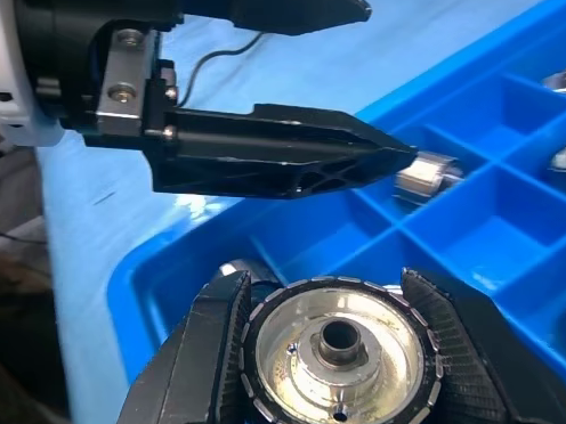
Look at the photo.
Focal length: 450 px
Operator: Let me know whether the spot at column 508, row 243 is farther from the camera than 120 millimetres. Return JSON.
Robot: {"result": true}
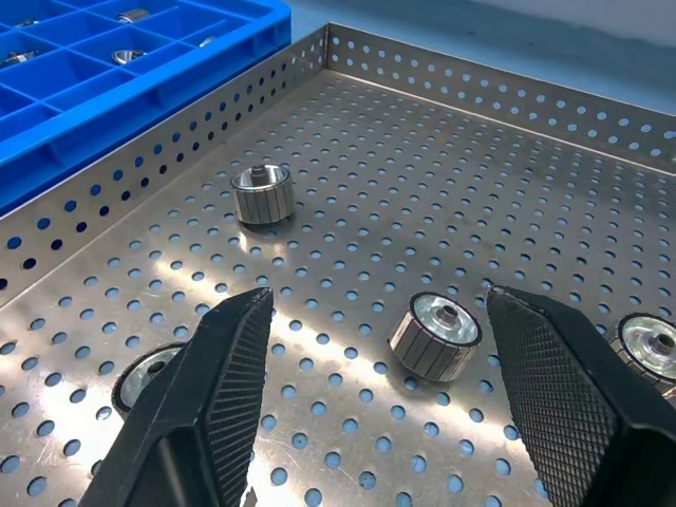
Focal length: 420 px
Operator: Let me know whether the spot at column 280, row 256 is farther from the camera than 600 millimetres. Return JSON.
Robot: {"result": false}
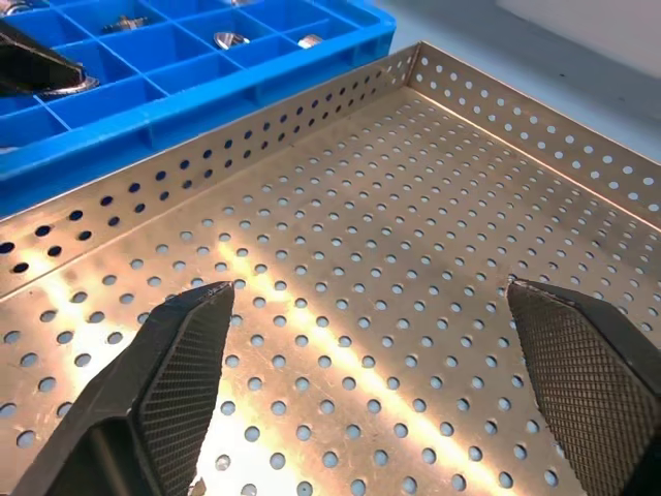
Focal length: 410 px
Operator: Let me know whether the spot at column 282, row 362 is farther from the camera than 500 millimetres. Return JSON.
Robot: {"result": false}
